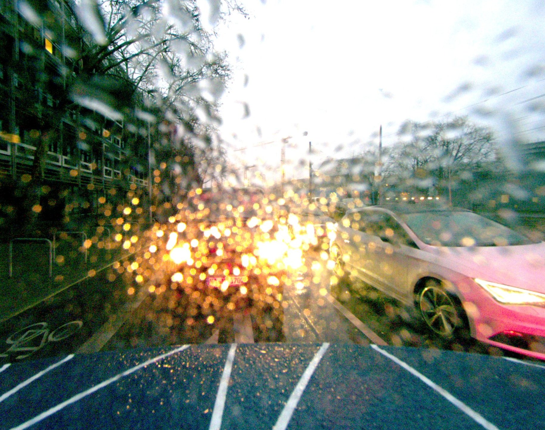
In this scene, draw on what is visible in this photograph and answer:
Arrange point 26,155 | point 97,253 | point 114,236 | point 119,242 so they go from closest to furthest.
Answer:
point 97,253 < point 119,242 < point 114,236 < point 26,155

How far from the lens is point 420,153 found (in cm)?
6018

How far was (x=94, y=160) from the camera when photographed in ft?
87.7

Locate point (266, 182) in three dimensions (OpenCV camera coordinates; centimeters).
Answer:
(-219, -819, 6823)

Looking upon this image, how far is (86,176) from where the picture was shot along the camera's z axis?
22.6 meters

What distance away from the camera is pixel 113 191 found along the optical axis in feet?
94.1

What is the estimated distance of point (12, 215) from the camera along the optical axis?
66.3 feet

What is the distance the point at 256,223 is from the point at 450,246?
10.8 feet

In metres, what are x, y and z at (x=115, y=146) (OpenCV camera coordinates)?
(-18.31, -7.90, 28.93)

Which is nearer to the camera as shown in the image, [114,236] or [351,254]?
[351,254]

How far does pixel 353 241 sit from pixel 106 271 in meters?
6.09

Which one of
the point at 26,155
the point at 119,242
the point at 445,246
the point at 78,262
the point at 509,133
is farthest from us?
the point at 509,133

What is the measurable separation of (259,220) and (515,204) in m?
53.2

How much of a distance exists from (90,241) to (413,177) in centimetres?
5701

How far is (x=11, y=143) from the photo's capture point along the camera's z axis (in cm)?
1380

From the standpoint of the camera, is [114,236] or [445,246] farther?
[114,236]

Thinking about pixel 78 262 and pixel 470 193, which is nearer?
pixel 78 262

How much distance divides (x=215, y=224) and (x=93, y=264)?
461 cm

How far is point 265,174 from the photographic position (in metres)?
68.2

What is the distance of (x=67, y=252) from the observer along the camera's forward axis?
8.73 metres

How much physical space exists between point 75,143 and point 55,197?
5476 mm

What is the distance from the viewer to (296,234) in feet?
33.5

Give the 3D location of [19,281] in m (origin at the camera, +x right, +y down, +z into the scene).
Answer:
(-5.66, 1.49, 5.37)
